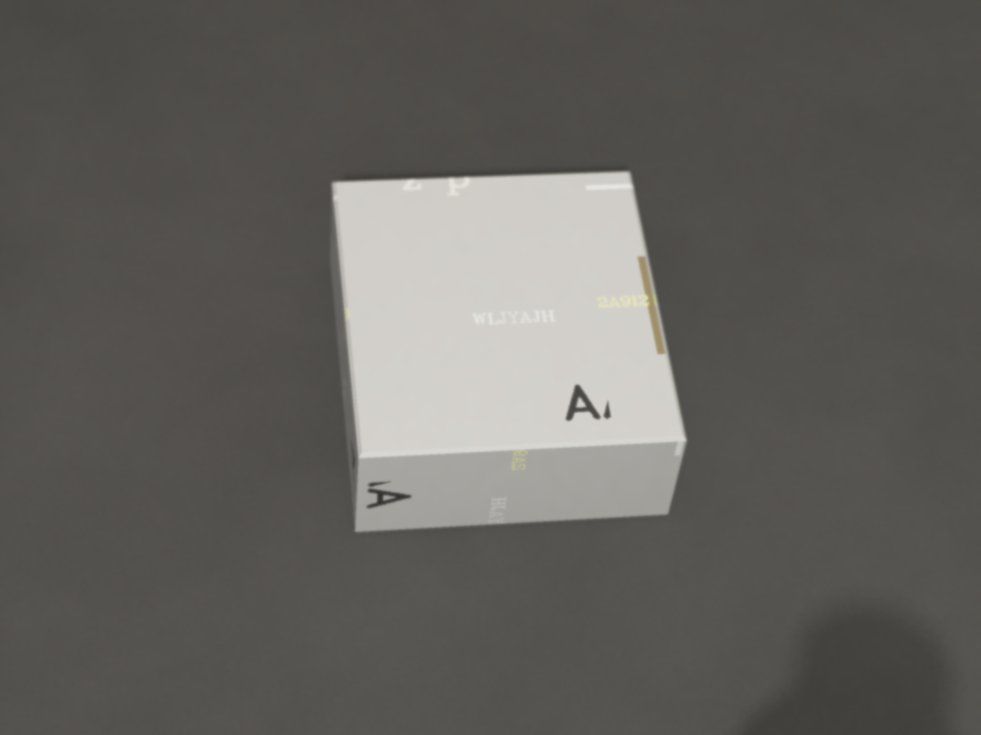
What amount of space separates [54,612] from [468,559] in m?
0.09

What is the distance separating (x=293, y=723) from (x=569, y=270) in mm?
119

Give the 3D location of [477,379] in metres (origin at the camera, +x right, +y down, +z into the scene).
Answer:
(-0.003, 0.003, 0.458)

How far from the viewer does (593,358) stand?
0.46 metres

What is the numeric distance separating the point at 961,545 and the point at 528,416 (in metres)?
0.10

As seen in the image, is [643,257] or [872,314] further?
[872,314]

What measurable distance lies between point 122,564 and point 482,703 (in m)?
0.08

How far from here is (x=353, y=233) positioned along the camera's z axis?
48.1cm

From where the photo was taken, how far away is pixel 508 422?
1.482 feet

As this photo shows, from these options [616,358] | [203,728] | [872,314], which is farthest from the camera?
[872,314]

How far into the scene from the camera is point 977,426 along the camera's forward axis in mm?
498

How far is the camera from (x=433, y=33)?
0.56 metres

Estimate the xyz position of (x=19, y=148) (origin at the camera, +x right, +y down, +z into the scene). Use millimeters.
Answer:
(-117, -54, 529)

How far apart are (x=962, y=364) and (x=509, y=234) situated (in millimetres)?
115

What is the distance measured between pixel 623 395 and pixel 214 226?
0.12 meters

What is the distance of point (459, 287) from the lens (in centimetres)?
47.3

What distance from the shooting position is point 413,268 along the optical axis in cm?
47.6

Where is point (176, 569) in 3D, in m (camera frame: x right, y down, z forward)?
(-0.067, 0.043, 0.458)

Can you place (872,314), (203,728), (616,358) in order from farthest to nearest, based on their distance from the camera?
(872,314)
(616,358)
(203,728)

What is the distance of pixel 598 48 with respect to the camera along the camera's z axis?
22.28 inches

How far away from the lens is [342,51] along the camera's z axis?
558 millimetres
